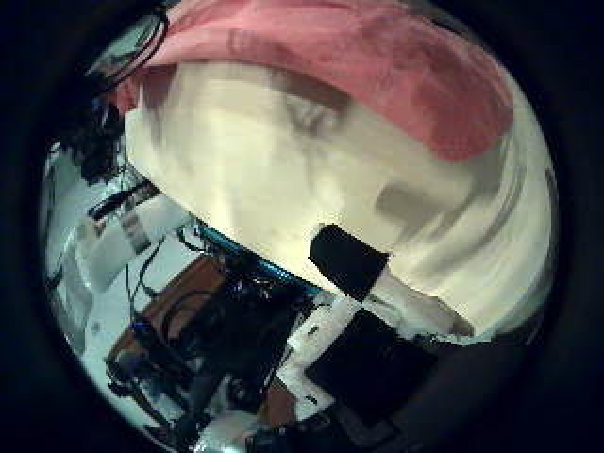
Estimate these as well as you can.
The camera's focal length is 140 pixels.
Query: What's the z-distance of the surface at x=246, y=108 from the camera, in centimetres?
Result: I'd estimate 9.0 cm.
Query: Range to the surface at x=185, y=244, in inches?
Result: The camera is 14.2 in from the surface at x=185, y=244.
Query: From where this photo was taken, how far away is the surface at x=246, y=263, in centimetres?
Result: Depth: 27.9 cm.
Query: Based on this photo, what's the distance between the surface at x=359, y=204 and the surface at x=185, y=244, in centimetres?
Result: About 47.2 cm, straight-line.
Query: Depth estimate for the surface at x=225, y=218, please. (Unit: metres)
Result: Estimated at 0.170 m.
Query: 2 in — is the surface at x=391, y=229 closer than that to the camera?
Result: No.
